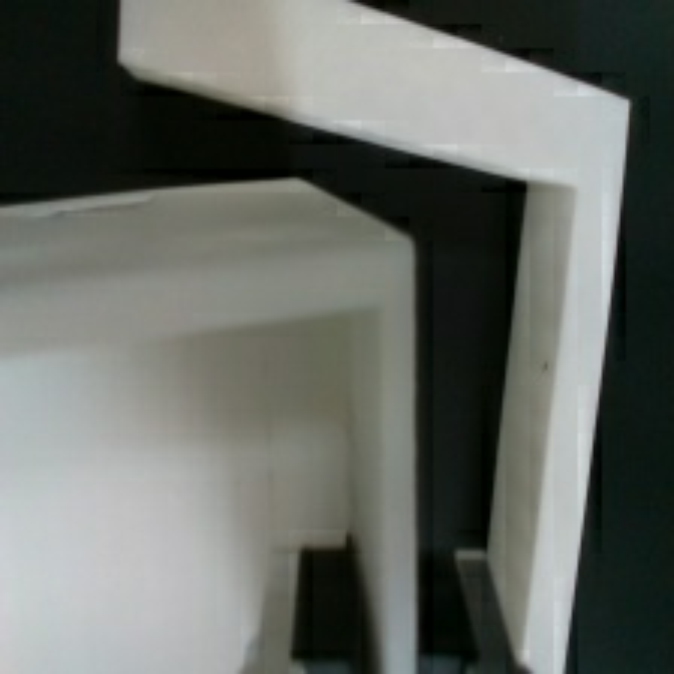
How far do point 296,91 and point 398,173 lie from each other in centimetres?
5.3

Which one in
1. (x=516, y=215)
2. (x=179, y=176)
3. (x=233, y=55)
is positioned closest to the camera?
(x=233, y=55)

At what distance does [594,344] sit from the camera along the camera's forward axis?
0.18 meters

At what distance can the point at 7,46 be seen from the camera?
14.8 cm

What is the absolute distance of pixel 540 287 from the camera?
0.19m

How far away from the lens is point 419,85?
152 mm

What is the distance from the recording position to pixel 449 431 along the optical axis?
200 mm

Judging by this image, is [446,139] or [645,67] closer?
[446,139]

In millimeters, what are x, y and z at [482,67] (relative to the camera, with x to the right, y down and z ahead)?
(46, -49, 157)

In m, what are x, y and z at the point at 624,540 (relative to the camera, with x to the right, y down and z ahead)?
(0.136, 0.056, 0.230)

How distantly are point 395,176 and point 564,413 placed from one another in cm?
8.1

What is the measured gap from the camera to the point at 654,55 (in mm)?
204

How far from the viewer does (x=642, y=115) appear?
0.21m

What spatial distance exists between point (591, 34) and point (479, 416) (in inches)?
3.91

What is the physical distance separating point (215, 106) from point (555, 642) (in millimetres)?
172

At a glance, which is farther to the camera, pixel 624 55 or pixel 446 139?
pixel 624 55

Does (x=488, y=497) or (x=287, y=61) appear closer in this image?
(x=287, y=61)

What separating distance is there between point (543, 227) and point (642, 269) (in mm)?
64

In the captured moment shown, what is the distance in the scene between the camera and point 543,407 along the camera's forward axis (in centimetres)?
18.3

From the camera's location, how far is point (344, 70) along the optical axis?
0.15 meters

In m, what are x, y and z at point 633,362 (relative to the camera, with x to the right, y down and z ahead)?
(0.134, 0.008, 0.220)

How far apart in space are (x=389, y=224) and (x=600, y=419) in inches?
4.52

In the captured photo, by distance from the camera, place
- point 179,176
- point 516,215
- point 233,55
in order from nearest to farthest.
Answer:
1. point 233,55
2. point 179,176
3. point 516,215
